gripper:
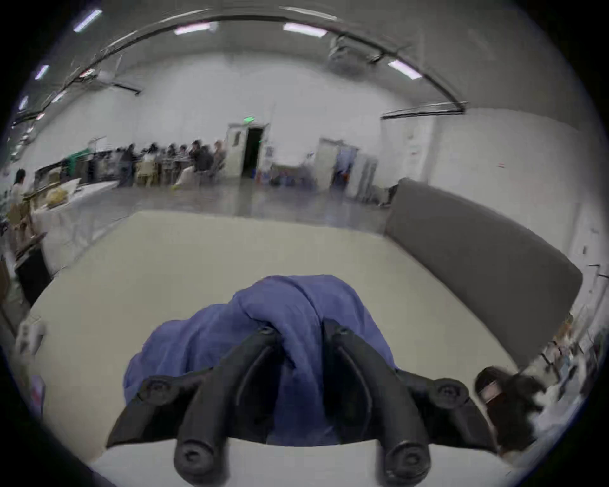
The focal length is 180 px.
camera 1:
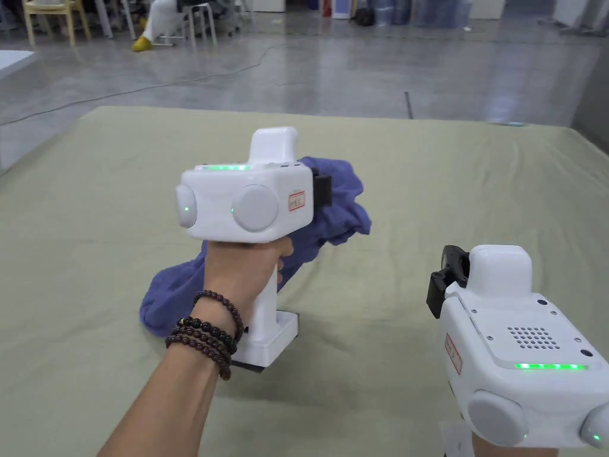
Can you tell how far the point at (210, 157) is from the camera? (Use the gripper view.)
411cm.
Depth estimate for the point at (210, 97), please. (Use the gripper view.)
461cm.
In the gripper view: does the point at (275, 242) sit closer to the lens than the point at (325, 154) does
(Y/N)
Y.
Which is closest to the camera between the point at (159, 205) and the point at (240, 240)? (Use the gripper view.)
The point at (240, 240).
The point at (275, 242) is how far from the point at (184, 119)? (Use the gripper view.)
742cm.
